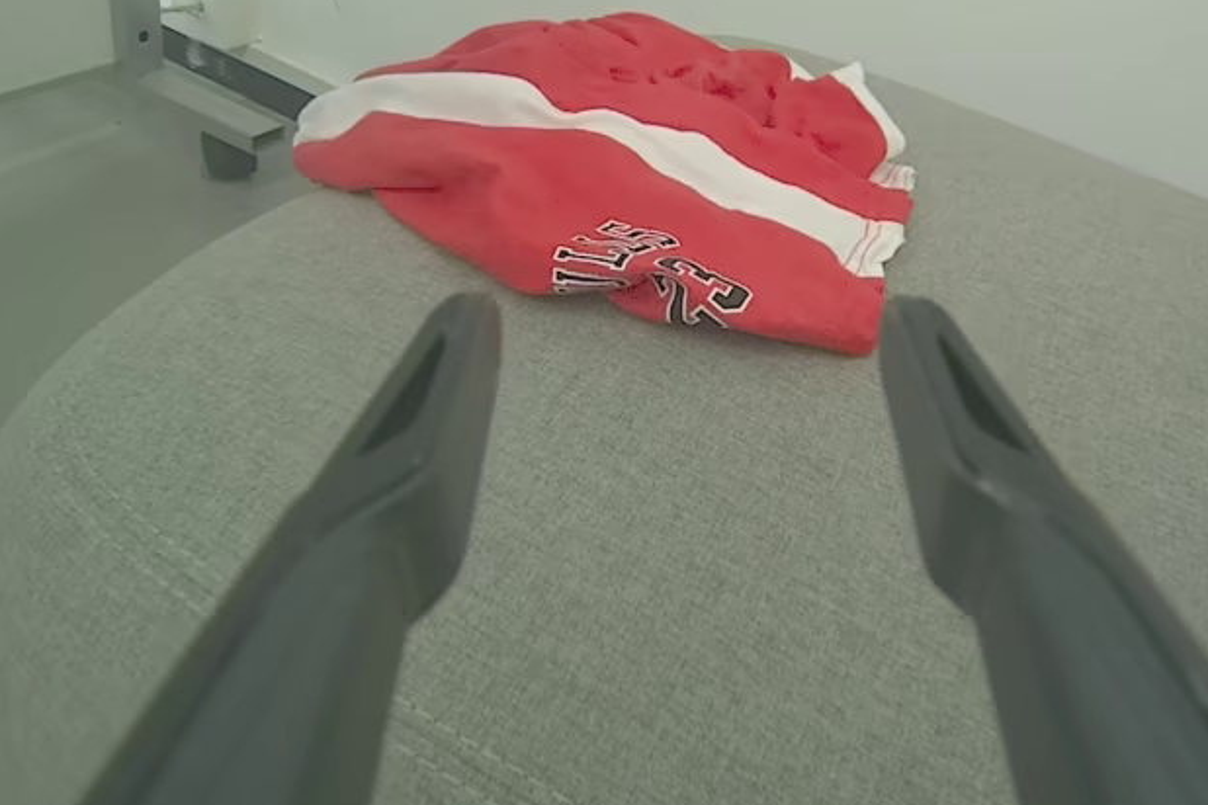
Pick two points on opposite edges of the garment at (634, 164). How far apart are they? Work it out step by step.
Real span ≈ 24.9 cm
Edge pixels: (325, 95), (903, 224)
Span in pixels = √((903 − 325)² + (224 − 95)²) = 592 px
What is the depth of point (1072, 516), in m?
0.074
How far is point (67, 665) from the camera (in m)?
0.229
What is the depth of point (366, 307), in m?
0.303
